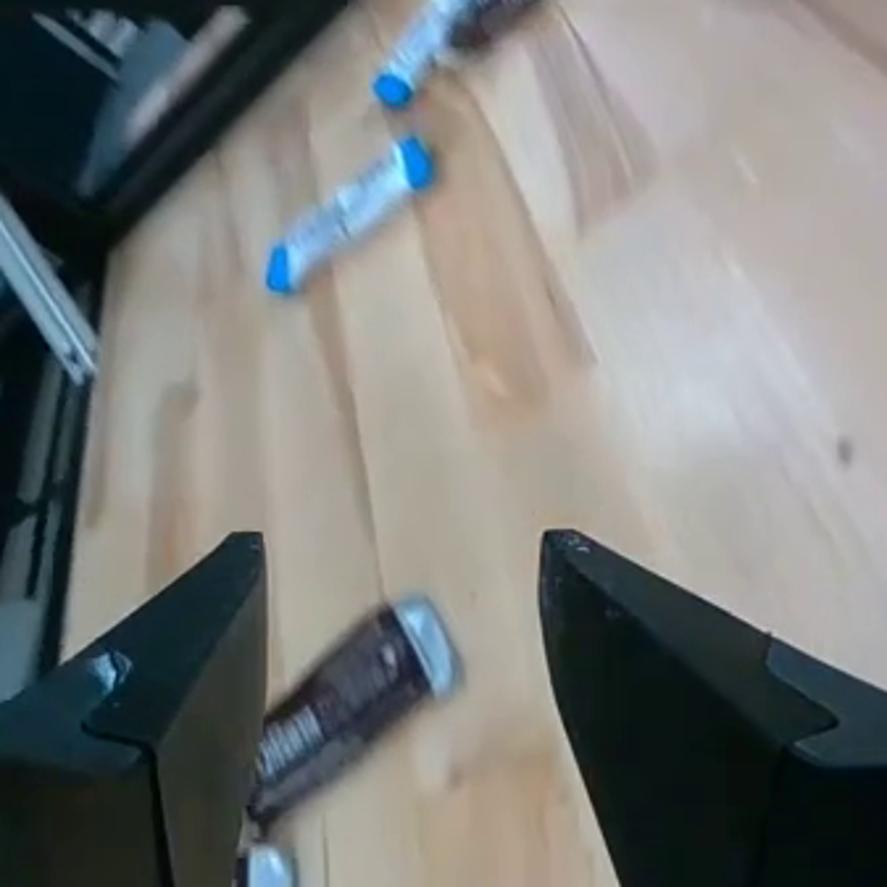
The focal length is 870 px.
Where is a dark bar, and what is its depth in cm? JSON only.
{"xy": [348, 696], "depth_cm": 24.1}
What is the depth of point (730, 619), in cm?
8.2
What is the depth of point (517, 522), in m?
0.238
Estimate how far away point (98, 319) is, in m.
0.552
